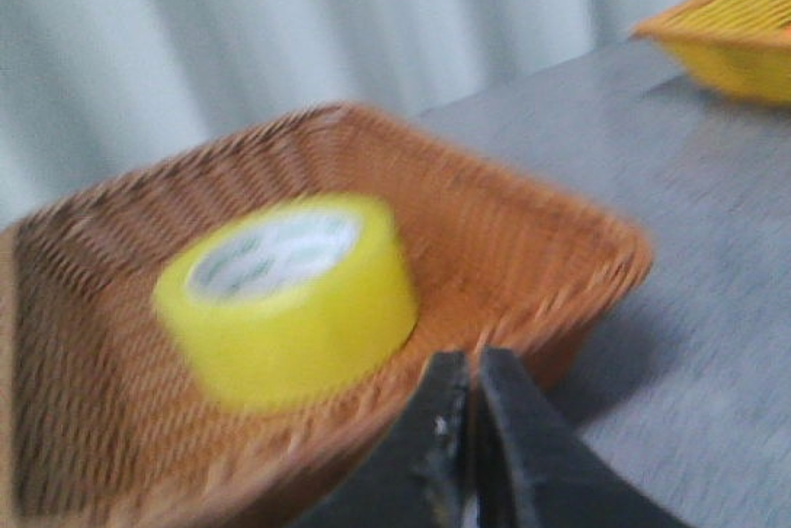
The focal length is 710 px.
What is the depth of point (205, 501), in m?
0.195
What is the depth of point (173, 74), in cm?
57.9
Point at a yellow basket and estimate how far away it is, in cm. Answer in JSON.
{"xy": [724, 32], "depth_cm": 47.1}
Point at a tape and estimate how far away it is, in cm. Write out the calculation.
Pixel: (292, 301)
Edges: (175, 341), (406, 270)
Span in the image = sqrt((406 - 175)**2 + (341 - 270)**2) = 242 px
Real span ~ 10.0 cm
Distance from the camera = focal length * real span / span in the image = 710 * 10.0 / 242 = 29.3 cm
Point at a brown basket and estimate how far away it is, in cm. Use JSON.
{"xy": [512, 272], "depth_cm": 32.9}
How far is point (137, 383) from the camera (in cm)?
34.4
